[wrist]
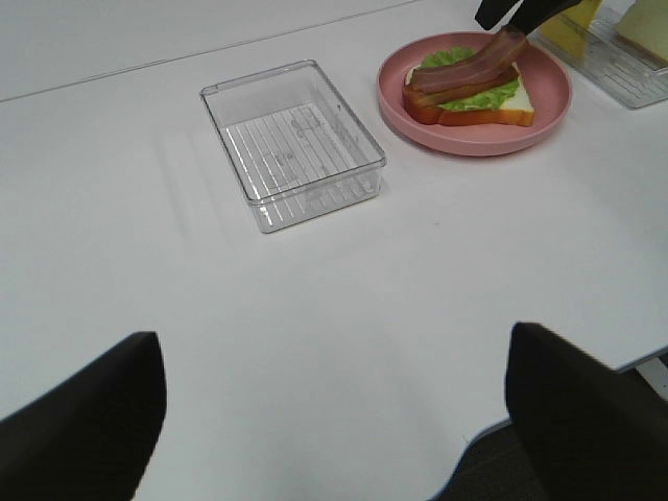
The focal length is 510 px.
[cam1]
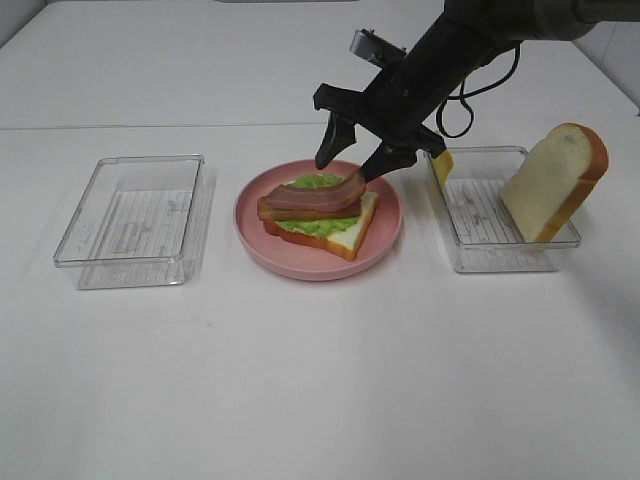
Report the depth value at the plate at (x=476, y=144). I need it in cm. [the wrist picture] 51.2
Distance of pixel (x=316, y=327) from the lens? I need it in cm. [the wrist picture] 40.9
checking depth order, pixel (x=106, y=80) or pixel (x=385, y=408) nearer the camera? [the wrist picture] pixel (x=385, y=408)
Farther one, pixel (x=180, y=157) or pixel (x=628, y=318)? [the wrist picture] pixel (x=180, y=157)
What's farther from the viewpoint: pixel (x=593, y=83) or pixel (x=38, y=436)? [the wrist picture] pixel (x=593, y=83)
